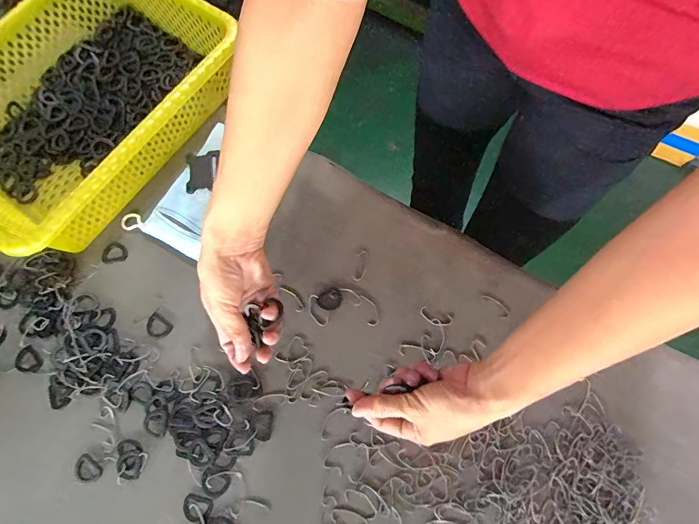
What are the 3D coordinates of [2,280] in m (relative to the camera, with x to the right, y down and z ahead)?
(-0.413, 0.021, 0.463)

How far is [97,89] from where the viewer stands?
52.1 centimetres

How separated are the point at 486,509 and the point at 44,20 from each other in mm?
774

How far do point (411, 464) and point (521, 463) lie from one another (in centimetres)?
11.1

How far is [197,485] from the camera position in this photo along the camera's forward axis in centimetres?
40.0

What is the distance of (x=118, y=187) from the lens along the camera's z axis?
0.443 metres

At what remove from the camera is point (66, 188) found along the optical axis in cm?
49.7

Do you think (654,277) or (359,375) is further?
(359,375)

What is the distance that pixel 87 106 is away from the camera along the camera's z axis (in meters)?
0.516

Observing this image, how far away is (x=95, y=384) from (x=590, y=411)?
530 mm

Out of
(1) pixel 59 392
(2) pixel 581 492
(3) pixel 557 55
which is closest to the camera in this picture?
(3) pixel 557 55

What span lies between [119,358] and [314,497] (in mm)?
259

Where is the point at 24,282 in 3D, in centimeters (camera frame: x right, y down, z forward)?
(-38.5, 2.4, 46.1)

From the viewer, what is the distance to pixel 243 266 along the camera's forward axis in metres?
0.354

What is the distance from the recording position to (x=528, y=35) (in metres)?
0.338

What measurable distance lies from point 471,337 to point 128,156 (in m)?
0.424

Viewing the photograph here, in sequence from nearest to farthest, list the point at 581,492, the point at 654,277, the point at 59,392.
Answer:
the point at 654,277 → the point at 581,492 → the point at 59,392

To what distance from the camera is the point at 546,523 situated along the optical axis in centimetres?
38.2

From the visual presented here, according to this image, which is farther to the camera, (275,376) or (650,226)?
(275,376)

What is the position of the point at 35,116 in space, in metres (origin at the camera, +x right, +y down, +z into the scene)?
(-0.415, -0.193, 0.513)

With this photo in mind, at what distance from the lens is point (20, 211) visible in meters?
0.482

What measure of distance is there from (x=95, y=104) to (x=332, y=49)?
40.2cm

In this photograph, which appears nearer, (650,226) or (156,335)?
(650,226)
